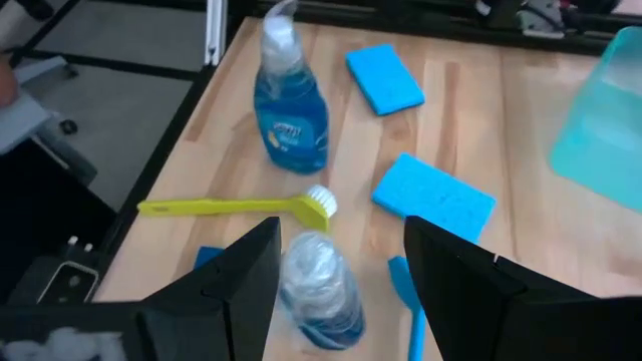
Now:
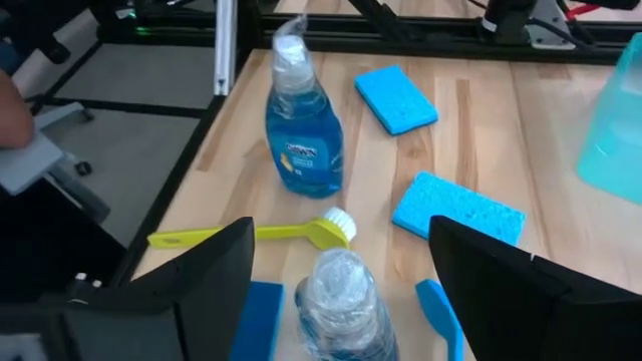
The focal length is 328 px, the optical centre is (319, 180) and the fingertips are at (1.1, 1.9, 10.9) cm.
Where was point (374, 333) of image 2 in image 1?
[341, 304]
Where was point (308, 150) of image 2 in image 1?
[294, 129]
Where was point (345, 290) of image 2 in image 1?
[315, 268]
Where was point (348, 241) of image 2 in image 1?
[328, 217]
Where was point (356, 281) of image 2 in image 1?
[326, 261]
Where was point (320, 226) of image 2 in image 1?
[302, 202]
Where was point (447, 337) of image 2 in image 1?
[412, 308]
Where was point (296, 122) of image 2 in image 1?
[283, 102]
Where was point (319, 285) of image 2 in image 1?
[292, 263]
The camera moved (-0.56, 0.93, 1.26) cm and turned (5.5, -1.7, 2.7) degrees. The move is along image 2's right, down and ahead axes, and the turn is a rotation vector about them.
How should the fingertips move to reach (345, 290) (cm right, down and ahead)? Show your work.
Same point in image 1: (315, 268)
Lens distortion: small
With the camera's turn undone = (315, 268) rotated by (-5.5, 1.7, -2.7) degrees = (330, 303)
Shift in x = 330 − 345 = -15 px
Pixels from centre = 330 − 319 = 11 px
Depth = (focal length × move right − pixels from centre × move ahead) ÷ shift = (328 × (-0.56) − 11 × 1.26) ÷ (-15) = (-183.68 − 13.86) ÷ (-15) = -197.54 ÷ (-15) = 13.2 cm
Right of the camera = (x − centre x) × depth ÷ focal length = (345 − 319) × 13.2 ÷ 328 = 1.0 cm
Down from the camera = (y − centre y) × depth ÷ focal length = (290 − 180) × 13.2 ÷ 328 = 4.4 cm
Offset = (right, down, depth) − fingertips = (1.0, 4.4, 13.2) − (1.1, 1.9, 10.9) = (-0.1, 2.5, 2.3) cm
Would closing now pinch that exact spot? no
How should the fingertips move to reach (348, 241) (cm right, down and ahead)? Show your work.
Same point in image 1: (328, 217)
Lens distortion: small
With the camera's turn undone = (328, 217) rotated by (-5.5, 1.7, -2.7) degrees = (340, 249)
Shift in x = 340 − 348 = -8 px, too small to triangulate
Depth by eye ≈ 28.7 cm
Right of the camera = (x − centre x) × depth ÷ focal length = (348 − 319) × 28.7 ÷ 328 = 2.5 cm
Down from the camera = (y − centre y) × depth ÷ focal length = (241 − 180) × 28.7 ÷ 328 = 5.3 cm
Offset = (right, down, depth) − fingertips = (2.5, 5.3, 28.7) − (1.1, 1.9, 10.9) = (1.4, 3.4, 17.8) cm
Would closing now pinch that exact spot? no
